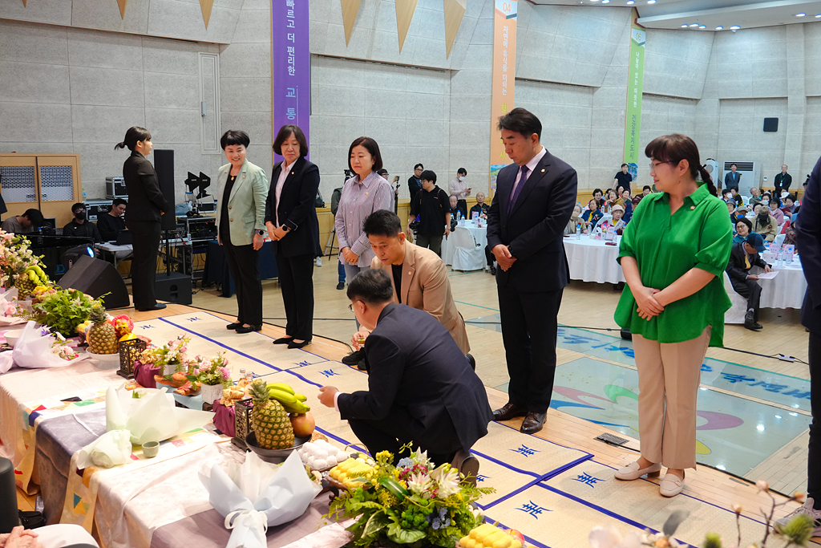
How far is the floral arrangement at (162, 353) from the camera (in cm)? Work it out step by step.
Edge pixels: (141, 357), (187, 349)
True size: about 18.1 cm
Apparent size = sqrt((187 - 141)^2 + (357 - 349)^2) = 47 px
Focal length: about 680 px
Distance from the camera = focal length * true size / apparent size = 680 * 18.1 / 47 = 261.9 cm
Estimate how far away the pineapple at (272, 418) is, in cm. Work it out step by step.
Edge pixels: (259, 379), (279, 449)
True size: about 21.4 cm
Apparent size = sqrt((279 - 259)^2 + (449 - 379)^2) = 73 px
Distance from the camera = focal length * true size / apparent size = 680 * 21.4 / 73 = 199.3 cm
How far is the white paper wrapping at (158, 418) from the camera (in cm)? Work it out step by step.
Edge pixels: (105, 408), (211, 417)
True size: about 33.1 cm
Apparent size = sqrt((211 - 105)^2 + (417 - 408)^2) = 106 px
Distance from the camera = focal length * true size / apparent size = 680 * 33.1 / 106 = 212.3 cm
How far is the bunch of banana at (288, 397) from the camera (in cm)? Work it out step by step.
Edge pixels: (267, 385), (308, 411)
True size: about 15.2 cm
Apparent size = sqrt((308 - 267)^2 + (411 - 385)^2) = 49 px
Distance from the camera = focal length * true size / apparent size = 680 * 15.2 / 49 = 210.9 cm
